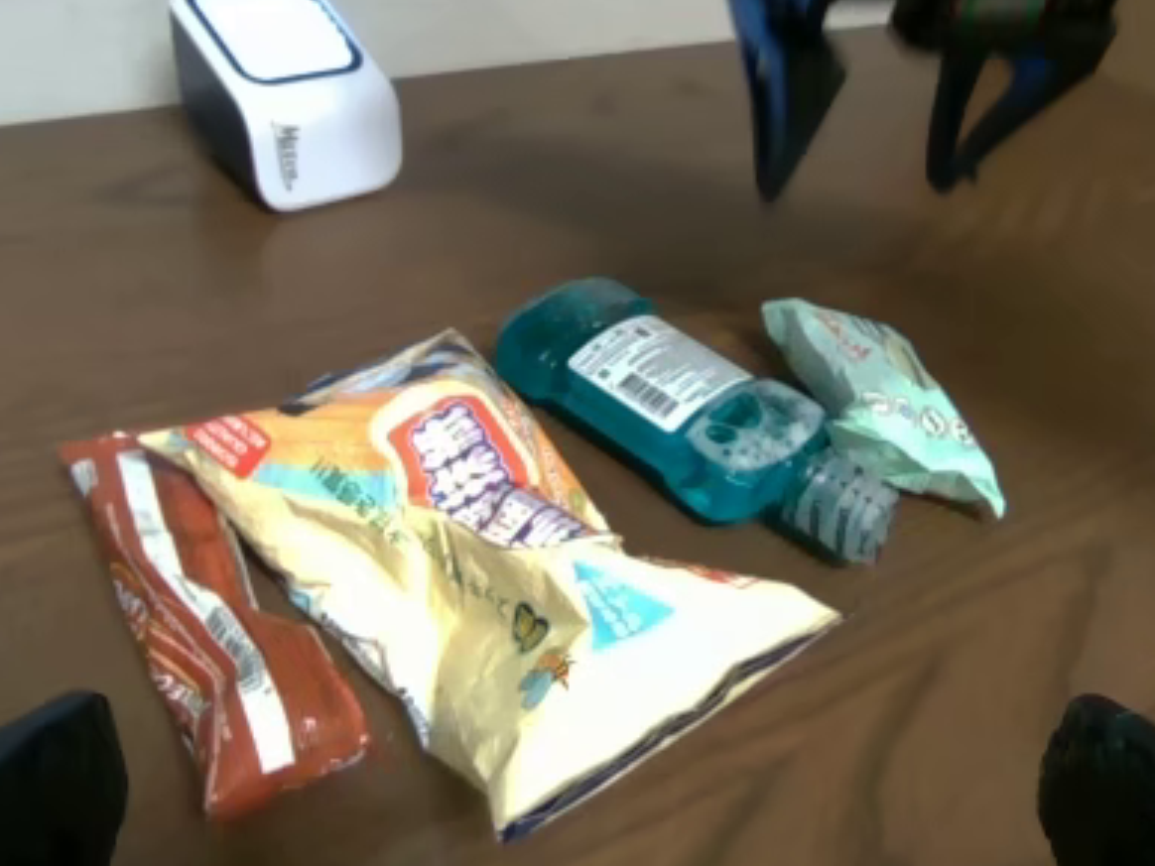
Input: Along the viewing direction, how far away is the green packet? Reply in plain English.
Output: In this image, the depth of the green packet is roughly 14.9 inches.
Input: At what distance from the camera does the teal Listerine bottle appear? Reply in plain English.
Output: The range from the camera to the teal Listerine bottle is 14.5 inches.
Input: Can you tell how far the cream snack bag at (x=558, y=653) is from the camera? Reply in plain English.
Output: The cream snack bag at (x=558, y=653) appears at a camera distance of 9.6 inches.
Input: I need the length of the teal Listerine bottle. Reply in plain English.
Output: The real-world length of the teal Listerine bottle comes to approximately 6.8 inches.
